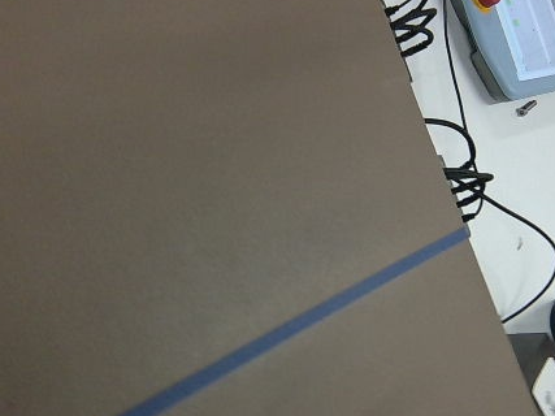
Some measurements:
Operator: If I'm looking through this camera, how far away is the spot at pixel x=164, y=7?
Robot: Approximately 376 mm
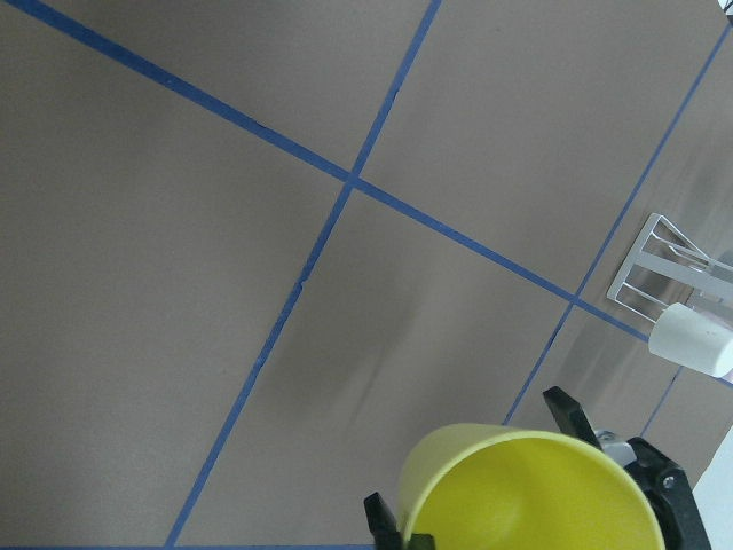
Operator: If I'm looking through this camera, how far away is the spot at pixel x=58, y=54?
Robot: Approximately 332 mm
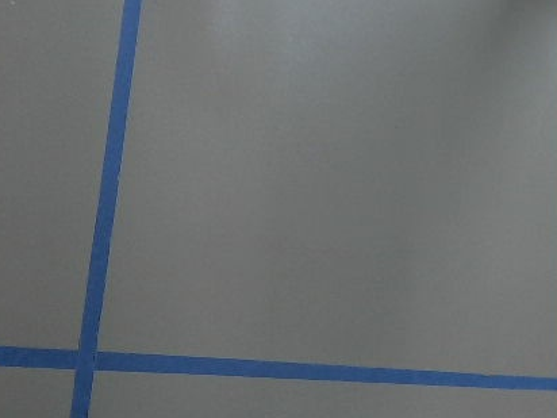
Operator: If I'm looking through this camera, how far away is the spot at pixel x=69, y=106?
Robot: Approximately 333 mm
